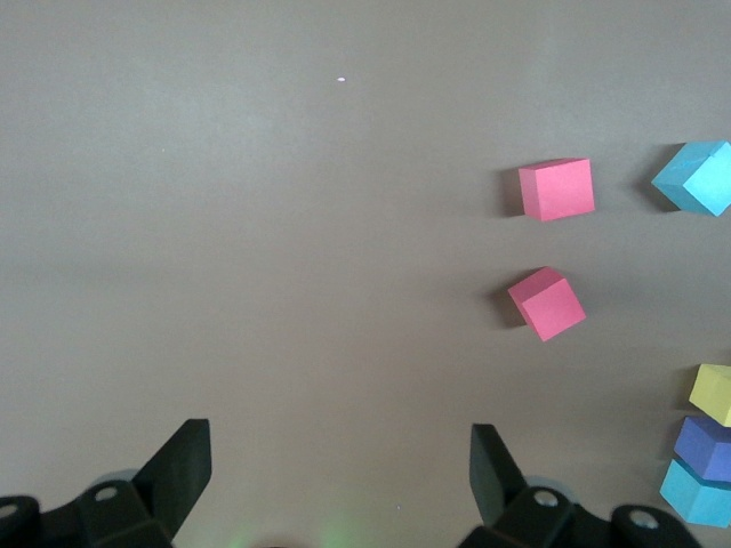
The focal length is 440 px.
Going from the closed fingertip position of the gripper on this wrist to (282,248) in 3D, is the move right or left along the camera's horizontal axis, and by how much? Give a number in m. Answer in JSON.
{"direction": "left", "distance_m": 0.101}

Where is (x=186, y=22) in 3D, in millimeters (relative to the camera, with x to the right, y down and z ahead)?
(-209, -294, 503)

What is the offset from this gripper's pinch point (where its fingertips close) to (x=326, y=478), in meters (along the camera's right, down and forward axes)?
(-0.054, 0.237, 0.496)

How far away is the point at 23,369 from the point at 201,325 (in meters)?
0.27

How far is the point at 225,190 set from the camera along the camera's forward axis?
1.810ft

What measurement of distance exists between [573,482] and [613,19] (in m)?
0.62

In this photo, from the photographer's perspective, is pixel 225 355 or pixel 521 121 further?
pixel 225 355

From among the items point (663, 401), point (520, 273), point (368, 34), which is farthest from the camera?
point (663, 401)

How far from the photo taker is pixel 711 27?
1.652ft

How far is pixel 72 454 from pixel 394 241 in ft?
1.87

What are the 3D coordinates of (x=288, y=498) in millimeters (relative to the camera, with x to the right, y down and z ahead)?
(-123, 334, 669)

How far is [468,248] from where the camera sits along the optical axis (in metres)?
0.57

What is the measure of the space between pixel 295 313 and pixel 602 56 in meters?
0.49

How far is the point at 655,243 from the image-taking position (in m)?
0.57

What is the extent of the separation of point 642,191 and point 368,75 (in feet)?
1.21

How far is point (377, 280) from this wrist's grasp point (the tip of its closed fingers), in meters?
0.42

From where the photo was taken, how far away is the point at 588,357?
610 mm

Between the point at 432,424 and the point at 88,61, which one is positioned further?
the point at 432,424

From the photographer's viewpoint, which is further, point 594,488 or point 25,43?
point 594,488

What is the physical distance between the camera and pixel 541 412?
2.073 feet

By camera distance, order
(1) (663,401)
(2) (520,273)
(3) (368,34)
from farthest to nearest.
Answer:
(1) (663,401)
(2) (520,273)
(3) (368,34)

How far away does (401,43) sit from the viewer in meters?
0.51

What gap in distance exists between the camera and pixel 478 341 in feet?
1.98

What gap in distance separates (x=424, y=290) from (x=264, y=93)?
0.31 metres

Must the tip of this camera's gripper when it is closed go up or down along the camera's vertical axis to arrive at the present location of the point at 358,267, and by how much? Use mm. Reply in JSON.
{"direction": "up", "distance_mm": 77}

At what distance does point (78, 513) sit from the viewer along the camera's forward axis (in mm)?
100

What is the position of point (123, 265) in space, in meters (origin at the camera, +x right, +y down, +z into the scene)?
(-0.321, -0.018, 0.577)
